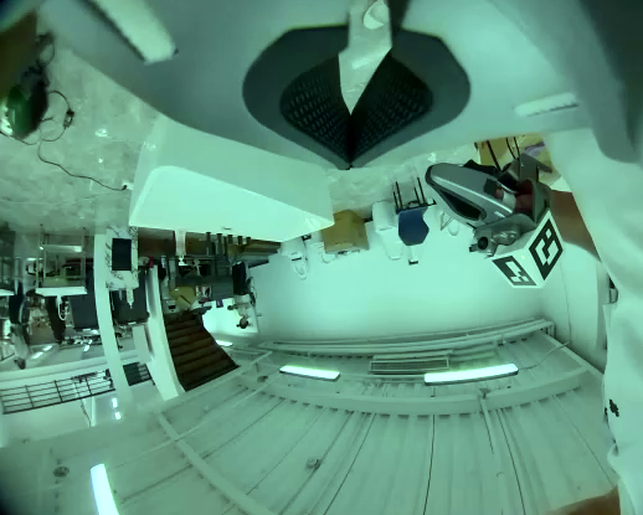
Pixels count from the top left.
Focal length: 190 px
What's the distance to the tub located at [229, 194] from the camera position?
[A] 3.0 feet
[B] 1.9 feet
[A] 3.0 feet
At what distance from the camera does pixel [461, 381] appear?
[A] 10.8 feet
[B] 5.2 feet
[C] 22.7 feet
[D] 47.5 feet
[B] 5.2 feet
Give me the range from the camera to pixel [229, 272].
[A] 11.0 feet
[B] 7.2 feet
[A] 11.0 feet
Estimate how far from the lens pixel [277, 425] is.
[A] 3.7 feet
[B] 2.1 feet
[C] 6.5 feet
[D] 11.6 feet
[C] 6.5 feet
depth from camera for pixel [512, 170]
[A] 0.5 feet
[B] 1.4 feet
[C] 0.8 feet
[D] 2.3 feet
[A] 0.5 feet
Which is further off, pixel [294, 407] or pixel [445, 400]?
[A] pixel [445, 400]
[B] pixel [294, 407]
[B] pixel [294, 407]
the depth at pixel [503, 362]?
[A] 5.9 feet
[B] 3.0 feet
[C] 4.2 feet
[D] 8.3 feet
[A] 5.9 feet
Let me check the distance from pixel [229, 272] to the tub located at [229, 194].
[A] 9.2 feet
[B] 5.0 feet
[A] 9.2 feet
